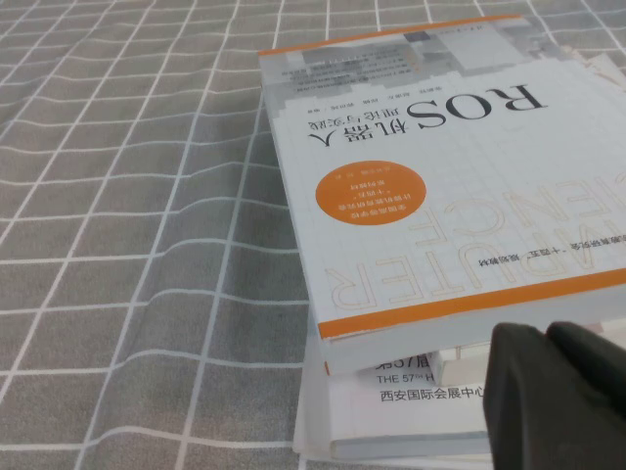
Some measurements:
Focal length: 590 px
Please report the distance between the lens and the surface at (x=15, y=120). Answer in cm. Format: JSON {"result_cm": 48.0}
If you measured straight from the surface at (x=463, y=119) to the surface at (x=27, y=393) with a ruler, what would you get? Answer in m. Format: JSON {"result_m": 0.255}
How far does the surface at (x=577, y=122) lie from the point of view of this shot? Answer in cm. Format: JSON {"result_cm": 30.7}
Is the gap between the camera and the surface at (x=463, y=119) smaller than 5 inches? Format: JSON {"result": false}
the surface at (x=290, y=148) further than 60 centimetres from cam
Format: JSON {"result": false}
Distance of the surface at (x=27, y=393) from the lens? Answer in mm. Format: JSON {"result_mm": 275}
